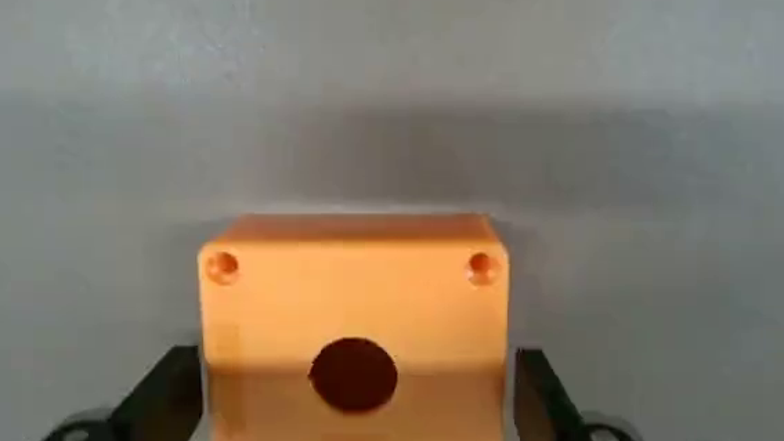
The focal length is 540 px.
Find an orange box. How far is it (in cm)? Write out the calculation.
Location: (354, 328)
Edge pixels: (205, 356), (505, 356)
Apparent size = 505 - 205 = 300 px
Physical size: about 7.5 cm
Depth = focal length * physical size / apparent size = 540 * 7.5 / 300 = 13.5 cm
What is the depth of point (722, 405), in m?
0.174
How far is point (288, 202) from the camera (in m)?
0.162
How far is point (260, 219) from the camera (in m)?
0.156
